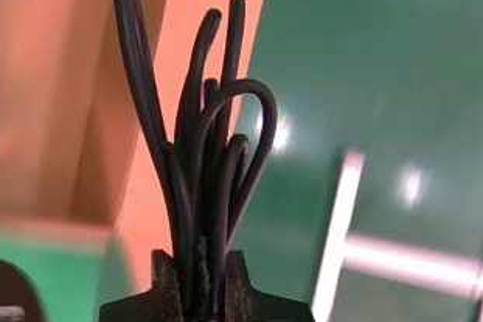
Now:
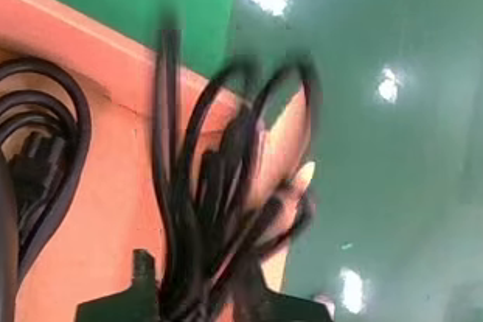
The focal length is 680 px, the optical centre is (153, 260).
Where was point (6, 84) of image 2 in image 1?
out of view
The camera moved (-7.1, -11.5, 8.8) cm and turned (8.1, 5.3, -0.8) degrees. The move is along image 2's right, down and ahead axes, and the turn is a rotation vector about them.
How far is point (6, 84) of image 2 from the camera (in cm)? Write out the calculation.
Match in image 1: out of view, so can't triangulate
Depth by eye ≈ 28.7 cm
